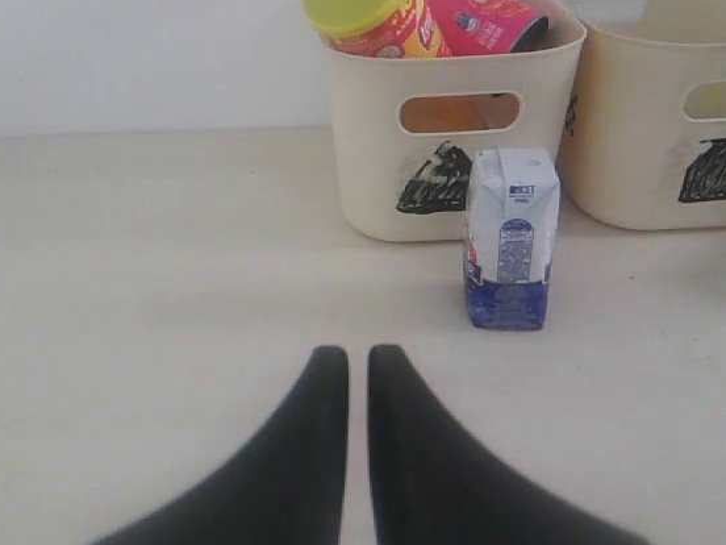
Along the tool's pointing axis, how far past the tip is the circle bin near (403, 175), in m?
0.333 m
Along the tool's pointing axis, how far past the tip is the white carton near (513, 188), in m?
0.233 m
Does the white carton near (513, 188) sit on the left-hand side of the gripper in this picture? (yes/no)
no
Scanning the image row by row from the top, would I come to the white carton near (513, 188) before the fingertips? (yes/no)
yes
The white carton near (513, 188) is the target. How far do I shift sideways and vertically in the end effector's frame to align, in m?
0.080 m to the right and 0.023 m down
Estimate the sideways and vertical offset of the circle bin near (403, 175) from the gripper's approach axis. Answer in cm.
2.8 cm to the right and 4.2 cm down
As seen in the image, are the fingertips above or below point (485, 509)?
above
